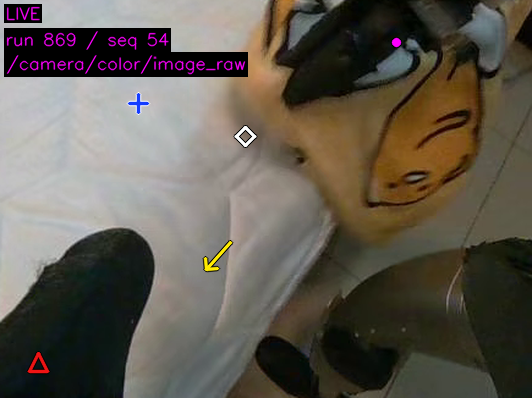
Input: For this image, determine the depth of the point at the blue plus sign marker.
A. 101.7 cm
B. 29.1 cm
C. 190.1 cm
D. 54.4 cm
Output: B
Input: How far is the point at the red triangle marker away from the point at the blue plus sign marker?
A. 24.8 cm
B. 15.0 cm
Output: A
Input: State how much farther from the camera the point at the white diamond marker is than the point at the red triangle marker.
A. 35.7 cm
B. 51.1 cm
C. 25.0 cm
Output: C
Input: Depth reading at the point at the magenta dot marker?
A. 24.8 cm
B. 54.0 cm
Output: A
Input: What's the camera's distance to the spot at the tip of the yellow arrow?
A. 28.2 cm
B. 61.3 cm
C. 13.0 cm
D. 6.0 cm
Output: A
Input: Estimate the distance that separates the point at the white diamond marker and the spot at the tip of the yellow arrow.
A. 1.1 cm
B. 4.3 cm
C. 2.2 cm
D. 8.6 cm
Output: D
